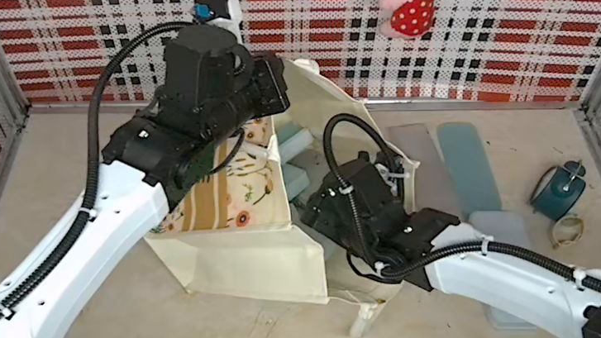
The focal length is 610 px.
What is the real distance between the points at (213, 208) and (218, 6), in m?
0.29
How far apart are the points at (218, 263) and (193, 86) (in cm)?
41.5
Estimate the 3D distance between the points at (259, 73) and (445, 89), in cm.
71.2
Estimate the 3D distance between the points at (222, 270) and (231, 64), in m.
0.42
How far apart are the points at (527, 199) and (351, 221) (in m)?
0.54
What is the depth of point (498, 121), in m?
1.19
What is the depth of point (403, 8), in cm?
99.7
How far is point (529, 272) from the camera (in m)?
0.55
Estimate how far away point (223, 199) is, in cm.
81.9
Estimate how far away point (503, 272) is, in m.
0.56
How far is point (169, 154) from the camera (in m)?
0.54
